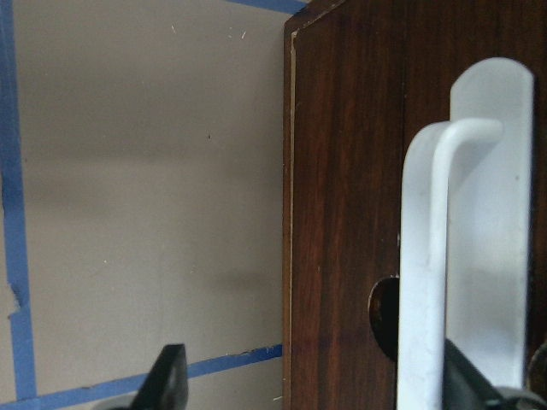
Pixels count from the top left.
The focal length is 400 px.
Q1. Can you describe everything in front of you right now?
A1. I see a dark brown panel on the right with a white handle on it and a dark round hole beside the handle. To the left is a plain greyish-beige surface marked with strips of blue tape. Dark gripper parts show along the bottom edge.

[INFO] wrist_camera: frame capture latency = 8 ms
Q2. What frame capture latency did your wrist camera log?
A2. 8 ms

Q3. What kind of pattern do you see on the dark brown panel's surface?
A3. Streaky wood grain

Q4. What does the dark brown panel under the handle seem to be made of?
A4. It seems to be made of wood or a wood-look laminate.

Q5. Along the viewing direction, how far away is the spot at pixel (x=474, y=297), in centimeters? Format: JSON
A5. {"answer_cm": 13.9}

